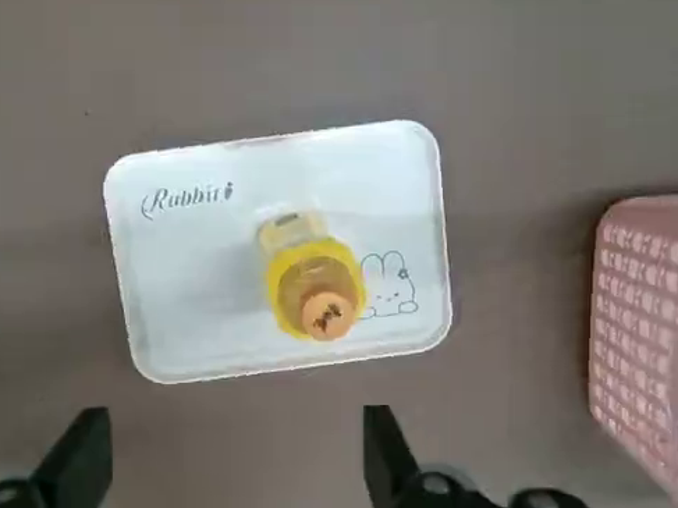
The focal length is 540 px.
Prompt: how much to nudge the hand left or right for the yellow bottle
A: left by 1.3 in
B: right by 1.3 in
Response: B

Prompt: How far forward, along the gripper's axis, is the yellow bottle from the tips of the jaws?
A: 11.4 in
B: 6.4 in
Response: B

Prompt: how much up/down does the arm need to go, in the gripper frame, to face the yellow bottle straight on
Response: Up by 0.4 in.

